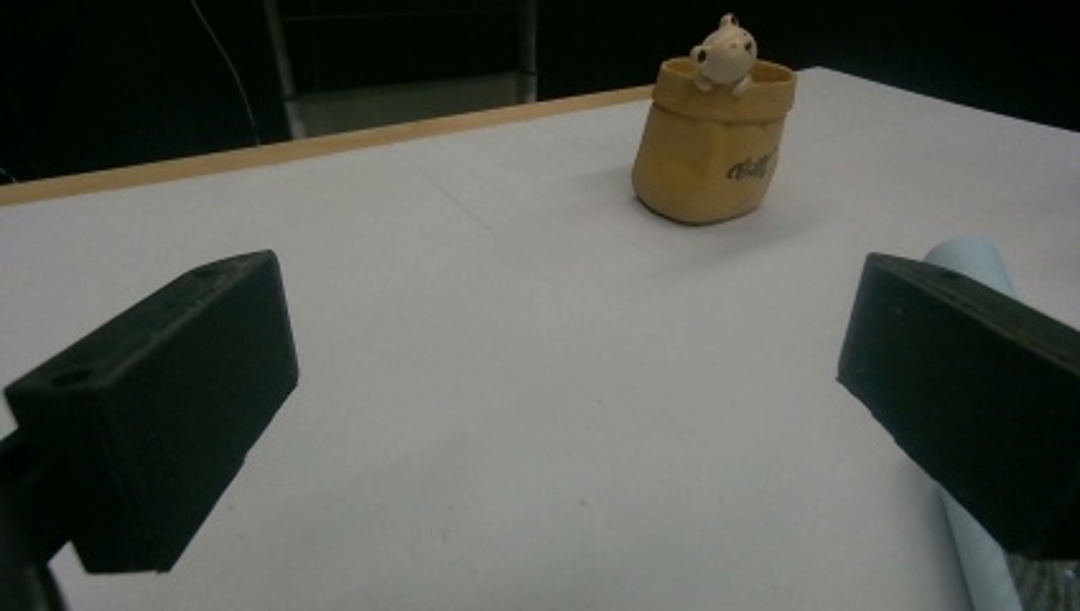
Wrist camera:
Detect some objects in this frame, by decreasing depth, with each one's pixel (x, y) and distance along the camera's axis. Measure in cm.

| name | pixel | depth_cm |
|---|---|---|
| yellow ceramic pot | [709, 156] | 29.4 |
| light blue cylinder | [987, 574] | 13.9 |

